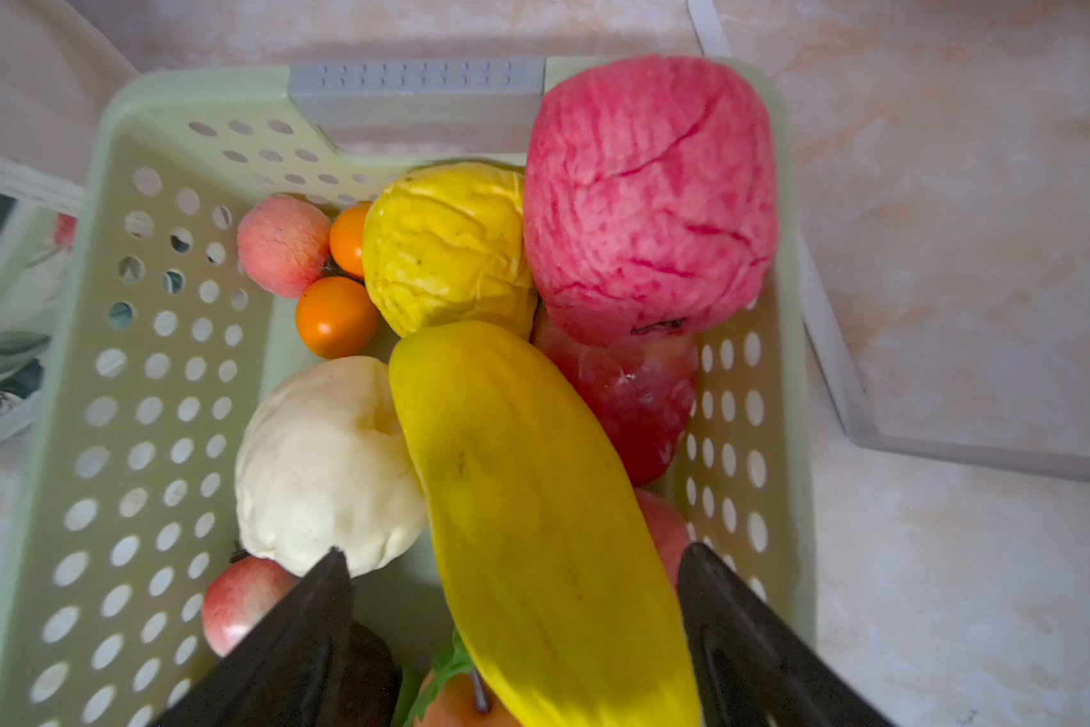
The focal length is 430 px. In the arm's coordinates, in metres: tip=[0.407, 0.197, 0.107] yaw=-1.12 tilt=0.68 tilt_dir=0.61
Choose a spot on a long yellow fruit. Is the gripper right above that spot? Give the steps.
Long yellow fruit: pixel (555, 581)
Where the gripper would land: (512, 561)
Offset right in the picture ≈ 0.010 m
Offset up in the picture ≈ -0.005 m
Picture right, in the arm's axes = (cos(yaw), sin(yaw)) = (cos(-1.12), sin(-1.12)) = (0.436, -0.900)
Picture up, in the arm's axes = (-sin(yaw), cos(yaw)) = (0.900, 0.436)
Move = offset right * picture right + offset up * picture up = 0.010 * (0.436, -0.900) + (-0.005) * (0.900, 0.436) = (0.000, -0.011) m
Target = tip + move = (0.407, 0.197) + (0.000, -0.011) = (0.407, 0.186) m
Distance to move = sqrt(0.000^2 + (-0.011)^2) = 0.011 m
Lined up (within 0.02 m)? 0.011 < 0.02, so yes
